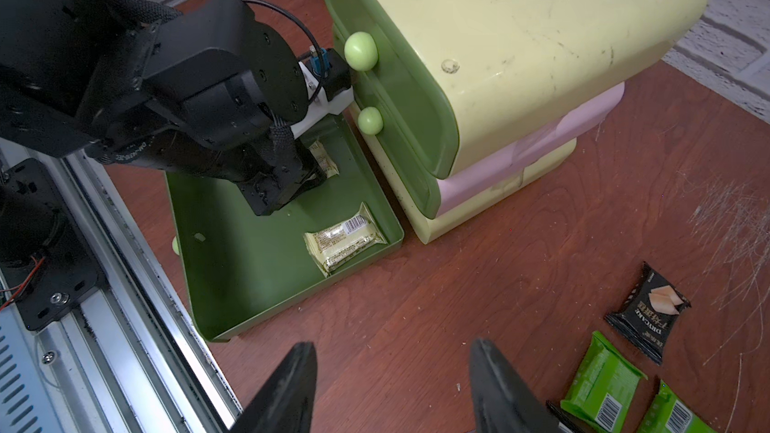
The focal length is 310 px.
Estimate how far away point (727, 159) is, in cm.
41.3
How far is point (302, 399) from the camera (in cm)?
7.8
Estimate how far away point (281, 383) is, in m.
0.074
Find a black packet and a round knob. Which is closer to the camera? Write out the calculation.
Black packet: at (645, 320), depth ~ 31.1 cm
Round knob: at (362, 55), depth ~ 20.5 cm
Comparison: 20.5 < 31.1
Answer: round knob
